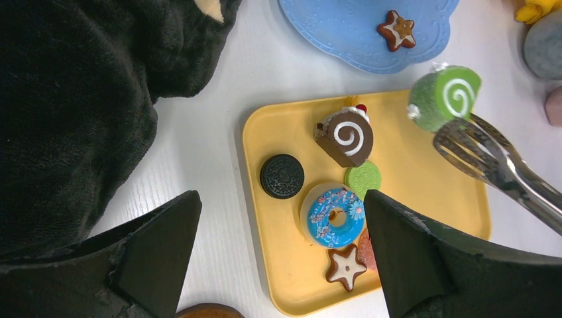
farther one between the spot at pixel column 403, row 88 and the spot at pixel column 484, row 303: spot at pixel column 403, row 88
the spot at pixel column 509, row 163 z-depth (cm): 23
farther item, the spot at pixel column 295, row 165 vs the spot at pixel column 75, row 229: spot at pixel column 295, row 165
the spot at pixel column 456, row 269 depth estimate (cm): 7
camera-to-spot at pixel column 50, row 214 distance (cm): 15
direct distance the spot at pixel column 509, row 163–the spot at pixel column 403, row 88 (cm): 16
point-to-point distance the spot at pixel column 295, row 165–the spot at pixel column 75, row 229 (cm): 19
